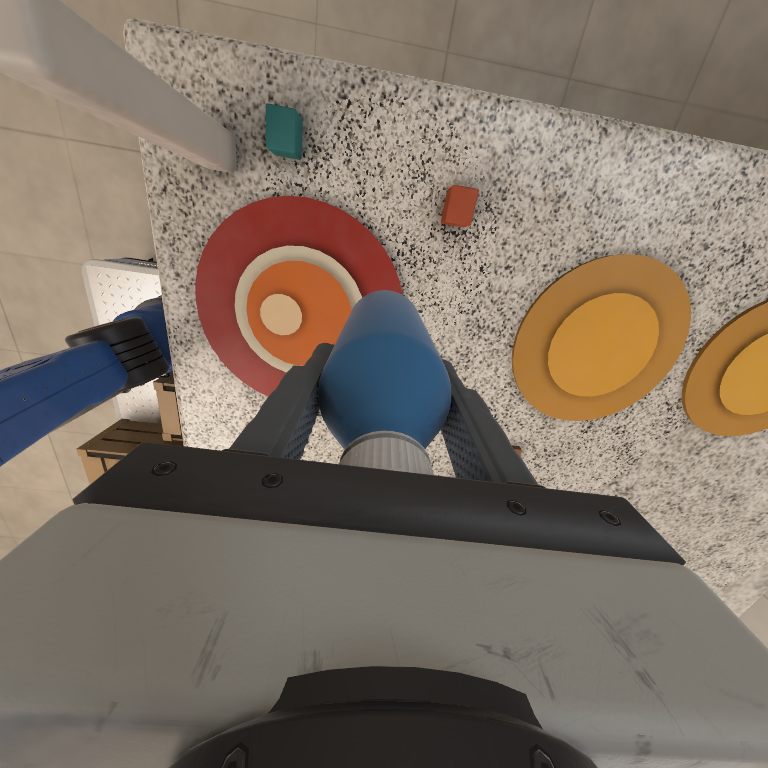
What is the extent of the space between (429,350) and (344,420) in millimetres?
52

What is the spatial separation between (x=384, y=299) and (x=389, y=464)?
0.163 metres

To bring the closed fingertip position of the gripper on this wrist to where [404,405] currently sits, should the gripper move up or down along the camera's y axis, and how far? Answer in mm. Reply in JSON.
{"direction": "down", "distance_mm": 19}

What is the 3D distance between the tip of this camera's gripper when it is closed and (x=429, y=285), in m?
0.361

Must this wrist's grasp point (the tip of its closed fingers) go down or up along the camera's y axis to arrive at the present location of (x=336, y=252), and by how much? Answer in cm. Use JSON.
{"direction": "up", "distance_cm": 20.2}

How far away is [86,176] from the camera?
104.4 cm

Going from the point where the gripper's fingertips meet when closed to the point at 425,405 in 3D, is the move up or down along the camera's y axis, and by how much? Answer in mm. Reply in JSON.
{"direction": "down", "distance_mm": 20}

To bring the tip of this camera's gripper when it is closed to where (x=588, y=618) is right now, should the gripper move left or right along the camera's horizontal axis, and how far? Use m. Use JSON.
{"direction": "right", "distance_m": 0.035}

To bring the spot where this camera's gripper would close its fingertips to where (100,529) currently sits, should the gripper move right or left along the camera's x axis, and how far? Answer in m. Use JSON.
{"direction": "left", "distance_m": 0.049}

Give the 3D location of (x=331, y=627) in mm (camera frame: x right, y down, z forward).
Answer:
(-8, 36, 45)

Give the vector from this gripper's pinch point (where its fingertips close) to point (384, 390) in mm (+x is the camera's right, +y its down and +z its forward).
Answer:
(1, 14, -90)

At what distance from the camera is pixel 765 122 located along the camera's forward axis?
1.015 metres

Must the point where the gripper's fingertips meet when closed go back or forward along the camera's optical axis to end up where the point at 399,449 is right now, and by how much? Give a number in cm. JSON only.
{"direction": "back", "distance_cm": 11.8}

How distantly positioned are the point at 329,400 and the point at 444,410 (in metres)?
0.053

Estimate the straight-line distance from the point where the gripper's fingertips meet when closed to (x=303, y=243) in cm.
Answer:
37.2

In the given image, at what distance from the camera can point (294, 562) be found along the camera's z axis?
53 mm

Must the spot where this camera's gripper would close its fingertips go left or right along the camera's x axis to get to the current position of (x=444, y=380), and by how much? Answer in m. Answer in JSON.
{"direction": "right", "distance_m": 0.029}

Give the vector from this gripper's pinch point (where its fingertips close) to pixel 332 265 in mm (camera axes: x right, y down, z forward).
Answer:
(-83, -181, 283)

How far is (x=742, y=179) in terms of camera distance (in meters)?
0.466

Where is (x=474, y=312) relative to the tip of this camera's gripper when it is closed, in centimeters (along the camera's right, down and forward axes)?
(16.3, -11.7, 33.4)
